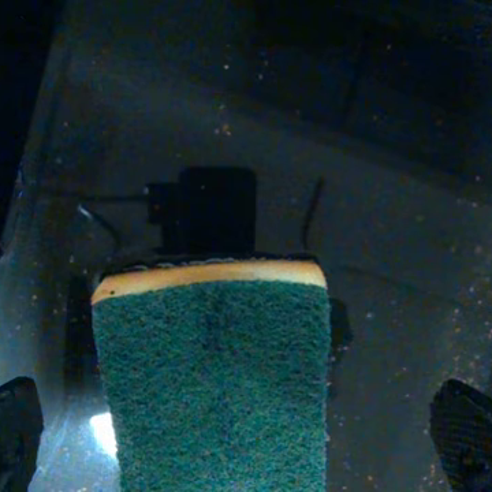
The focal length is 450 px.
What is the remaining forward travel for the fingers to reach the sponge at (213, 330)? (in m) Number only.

0.008

